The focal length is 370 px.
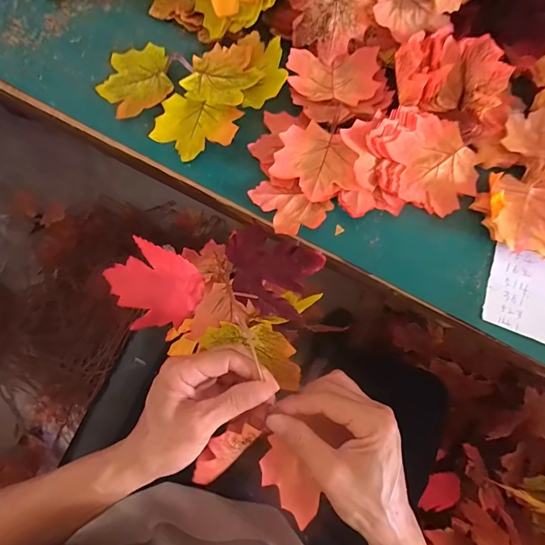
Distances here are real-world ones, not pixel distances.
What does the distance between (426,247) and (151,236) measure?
0.916m

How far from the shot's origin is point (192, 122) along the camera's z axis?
389mm

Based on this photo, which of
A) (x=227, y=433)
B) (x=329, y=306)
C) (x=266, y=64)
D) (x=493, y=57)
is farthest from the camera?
(x=329, y=306)

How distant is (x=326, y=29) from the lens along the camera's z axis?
1.236 feet

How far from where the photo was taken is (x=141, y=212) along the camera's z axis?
3.559 ft

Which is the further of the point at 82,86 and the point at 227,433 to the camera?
the point at 82,86

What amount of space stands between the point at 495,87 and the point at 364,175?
0.143 metres

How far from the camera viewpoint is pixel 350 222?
0.369 meters

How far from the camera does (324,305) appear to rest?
101.3 cm

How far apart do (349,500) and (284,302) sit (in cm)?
15.2

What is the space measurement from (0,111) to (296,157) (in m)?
0.946

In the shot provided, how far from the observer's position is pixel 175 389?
0.277 m

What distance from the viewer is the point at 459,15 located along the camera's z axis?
1.306ft

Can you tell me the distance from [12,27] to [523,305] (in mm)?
626

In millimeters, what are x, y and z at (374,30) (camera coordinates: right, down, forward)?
(106, -251, 380)

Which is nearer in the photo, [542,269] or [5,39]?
[542,269]

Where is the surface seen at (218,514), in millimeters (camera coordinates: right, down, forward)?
(-51, 229, 346)

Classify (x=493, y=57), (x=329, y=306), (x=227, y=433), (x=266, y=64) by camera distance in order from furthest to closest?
(x=329, y=306), (x=266, y=64), (x=493, y=57), (x=227, y=433)

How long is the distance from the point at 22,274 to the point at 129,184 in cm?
40.0

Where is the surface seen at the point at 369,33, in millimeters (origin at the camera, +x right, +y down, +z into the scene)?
(101, -250, 382)

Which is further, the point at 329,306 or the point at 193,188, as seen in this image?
the point at 329,306

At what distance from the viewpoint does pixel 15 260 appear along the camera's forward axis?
3.401 ft

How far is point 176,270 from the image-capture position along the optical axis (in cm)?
33.2
